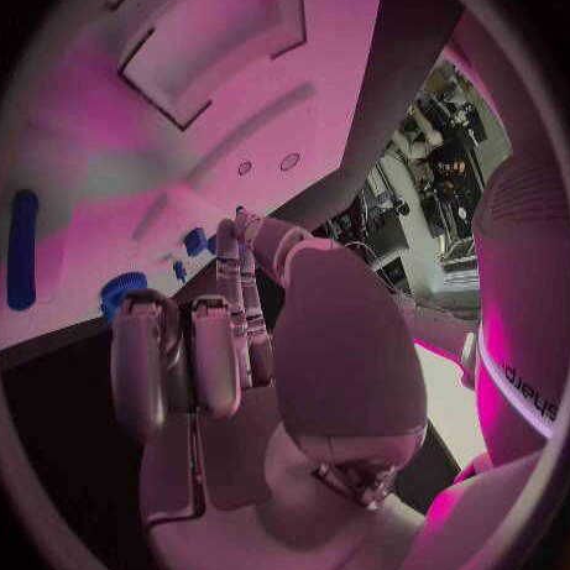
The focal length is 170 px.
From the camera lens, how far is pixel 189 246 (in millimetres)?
159

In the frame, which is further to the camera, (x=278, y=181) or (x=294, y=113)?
(x=278, y=181)

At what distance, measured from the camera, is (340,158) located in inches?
8.21

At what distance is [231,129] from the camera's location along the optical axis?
0.09m

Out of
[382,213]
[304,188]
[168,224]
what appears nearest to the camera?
[168,224]

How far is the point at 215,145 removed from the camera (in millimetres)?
94

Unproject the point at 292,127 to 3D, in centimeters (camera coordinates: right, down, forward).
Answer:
(0.6, -10.2, 11.3)

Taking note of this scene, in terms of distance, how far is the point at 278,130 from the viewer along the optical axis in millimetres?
107

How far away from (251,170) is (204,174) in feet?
0.14

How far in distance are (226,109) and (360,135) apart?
0.593 feet

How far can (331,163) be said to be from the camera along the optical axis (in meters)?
0.21

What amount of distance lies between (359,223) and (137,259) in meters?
0.71

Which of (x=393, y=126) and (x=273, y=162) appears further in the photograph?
(x=393, y=126)

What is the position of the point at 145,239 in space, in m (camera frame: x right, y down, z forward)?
(-0.130, -0.035, 0.121)

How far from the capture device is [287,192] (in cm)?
21.7

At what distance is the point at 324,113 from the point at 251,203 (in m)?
0.11

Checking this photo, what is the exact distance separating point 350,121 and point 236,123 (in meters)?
0.13

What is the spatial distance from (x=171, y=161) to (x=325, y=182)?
0.24 m

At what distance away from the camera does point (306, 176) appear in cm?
20.4

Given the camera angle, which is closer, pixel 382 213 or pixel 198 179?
pixel 198 179

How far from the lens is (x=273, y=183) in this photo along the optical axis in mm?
176

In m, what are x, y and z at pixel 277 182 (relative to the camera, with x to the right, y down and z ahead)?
(-0.008, -0.095, 0.179)

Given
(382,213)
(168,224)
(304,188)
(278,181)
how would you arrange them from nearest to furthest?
(168,224) < (278,181) < (304,188) < (382,213)
